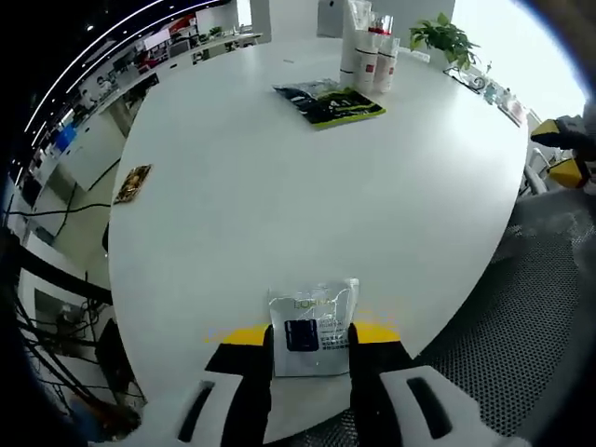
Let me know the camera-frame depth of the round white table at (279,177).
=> roughly 171 mm
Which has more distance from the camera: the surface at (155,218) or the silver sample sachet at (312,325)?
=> the surface at (155,218)
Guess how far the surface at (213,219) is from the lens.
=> roughly 153 mm
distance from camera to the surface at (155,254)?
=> roughly 138 mm
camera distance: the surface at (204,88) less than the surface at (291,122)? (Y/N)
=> N
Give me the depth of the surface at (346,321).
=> roughly 117 mm
